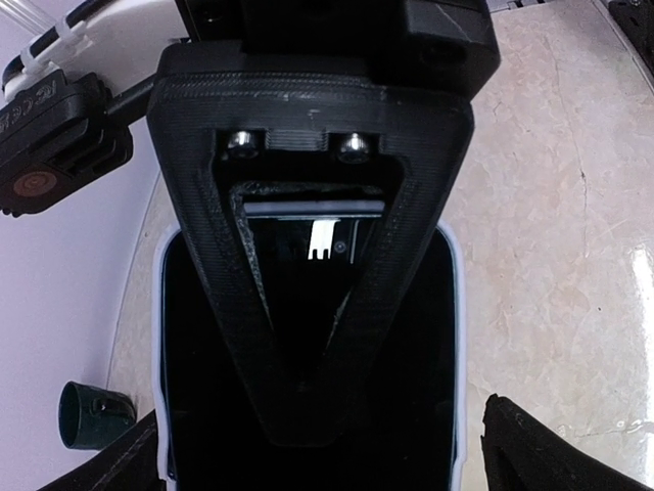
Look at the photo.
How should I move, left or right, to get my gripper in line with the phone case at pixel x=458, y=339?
right
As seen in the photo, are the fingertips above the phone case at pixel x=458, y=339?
no
